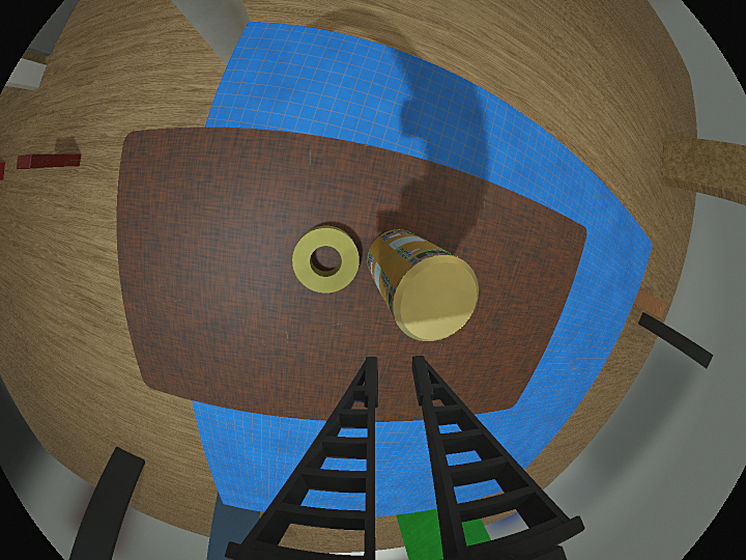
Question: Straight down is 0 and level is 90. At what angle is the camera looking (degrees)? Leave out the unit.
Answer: 22

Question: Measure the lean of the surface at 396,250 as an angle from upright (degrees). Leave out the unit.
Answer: 0

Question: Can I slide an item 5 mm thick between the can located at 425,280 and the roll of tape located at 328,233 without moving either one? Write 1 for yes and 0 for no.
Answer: 1

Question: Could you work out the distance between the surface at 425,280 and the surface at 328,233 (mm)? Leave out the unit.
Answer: 120

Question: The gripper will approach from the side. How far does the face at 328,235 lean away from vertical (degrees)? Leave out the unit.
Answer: 90

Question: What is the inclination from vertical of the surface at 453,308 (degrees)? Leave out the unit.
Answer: 90

